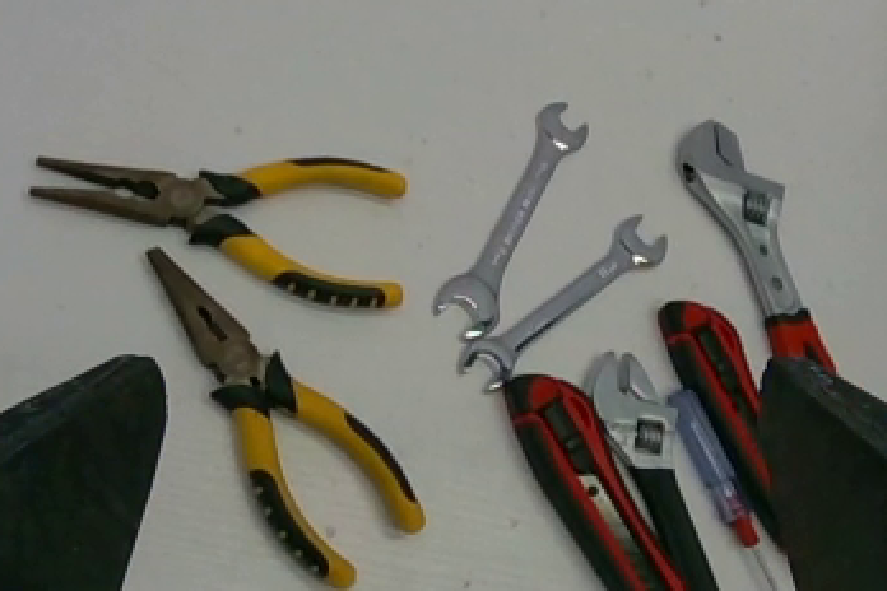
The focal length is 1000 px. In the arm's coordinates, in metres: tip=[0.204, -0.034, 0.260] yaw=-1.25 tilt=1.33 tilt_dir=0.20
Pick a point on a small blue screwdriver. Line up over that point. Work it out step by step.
Small blue screwdriver: pixel (725, 495)
Going straight down, the gripper lands at: (188, 582)
Gap right in the picture ≈ 0.254 m
Gap up in the picture ≈ 0.051 m
Picture right, in the arm's axes = (cos(yaw), sin(yaw)) = (cos(-1.25), sin(-1.25)) = (0.315, -0.949)
Picture up, in the arm's axes = (-sin(yaw), cos(yaw)) = (0.949, 0.315)
Move = gap right · picture right + gap up · picture up = 0.254 · (0.315, -0.949) + 0.051 · (0.949, 0.315) = (0.128, -0.225) m
Target = tip + move = (0.204, -0.034) + (0.128, -0.225) = (0.332, -0.259) m
Distance to move = √(0.128² + (-0.225)²) = 0.259 m
Lined up to begin with (within 0.02 m)? 0.259 ≥ 0.02, so no
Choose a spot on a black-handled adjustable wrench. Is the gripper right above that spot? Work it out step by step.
Black-handled adjustable wrench: pixel (684, 536)
Going straight down, the gripper lands at: (188, 582)
Gap right in the picture ≈ 0.226 m
Gap up in the picture ≈ 0.029 m
Picture right, in the arm's axes = (cos(yaw), sin(yaw)) = (cos(-1.25), sin(-1.25)) = (0.315, -0.949)
Picture up, in the arm's axes = (-sin(yaw), cos(yaw)) = (0.949, 0.315)
Move = gap right · picture right + gap up · picture up = 0.226 · (0.315, -0.949) + 0.029 · (0.949, 0.315) = (0.099, -0.205) m
Target = tip + move = (0.204, -0.034) + (0.099, -0.205) = (0.303, -0.239) m
Distance to move = √(0.099² + (-0.205)²) = 0.228 m
Lined up (within 0.02 m)? 0.228 ≥ 0.02, so no
